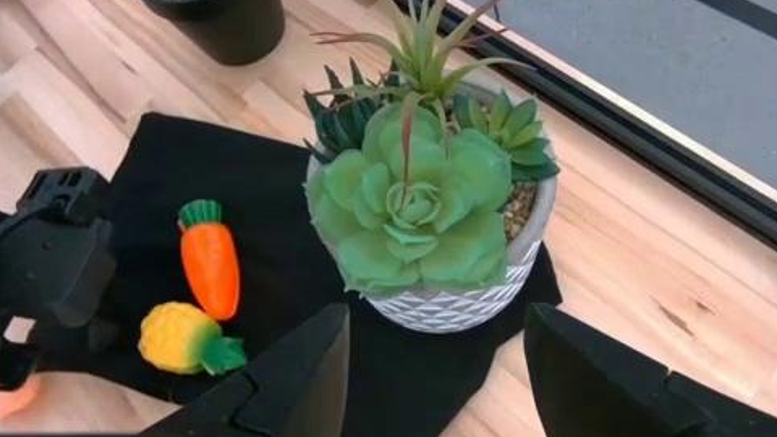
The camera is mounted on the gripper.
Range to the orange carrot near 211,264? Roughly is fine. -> 0.38m
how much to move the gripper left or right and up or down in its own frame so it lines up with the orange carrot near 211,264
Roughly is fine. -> 0.15m to the left, 0.10m down
